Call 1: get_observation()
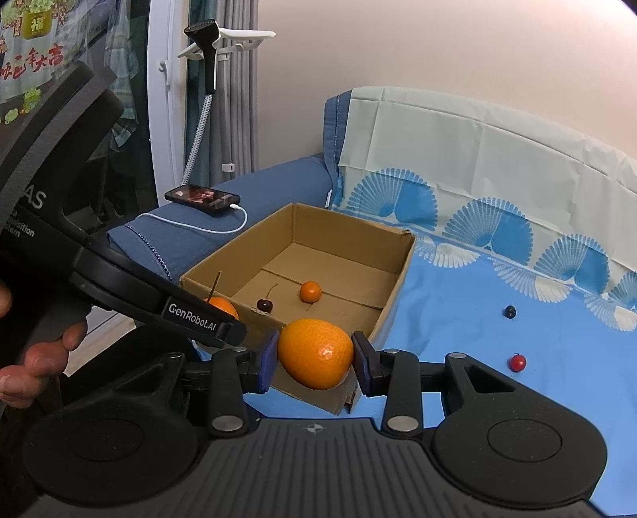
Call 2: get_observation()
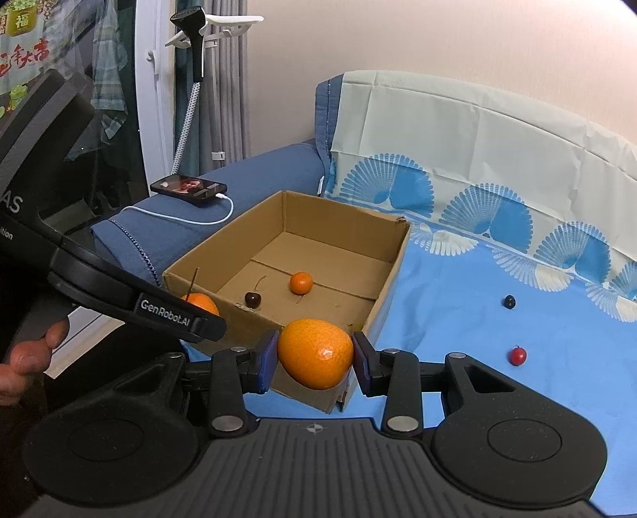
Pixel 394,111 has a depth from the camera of 708mm.
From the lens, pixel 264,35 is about 893mm away.
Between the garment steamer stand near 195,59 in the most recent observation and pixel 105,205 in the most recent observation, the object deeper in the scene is pixel 105,205 in the most recent observation.
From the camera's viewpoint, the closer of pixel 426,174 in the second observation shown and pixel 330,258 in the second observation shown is pixel 330,258 in the second observation shown.
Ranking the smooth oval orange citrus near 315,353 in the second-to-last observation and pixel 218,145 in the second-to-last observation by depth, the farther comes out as pixel 218,145 in the second-to-last observation.
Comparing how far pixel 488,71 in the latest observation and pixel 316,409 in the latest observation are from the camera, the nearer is pixel 316,409 in the latest observation.
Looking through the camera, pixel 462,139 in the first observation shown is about 678mm away.
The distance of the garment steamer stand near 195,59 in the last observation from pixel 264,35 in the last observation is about 379mm.
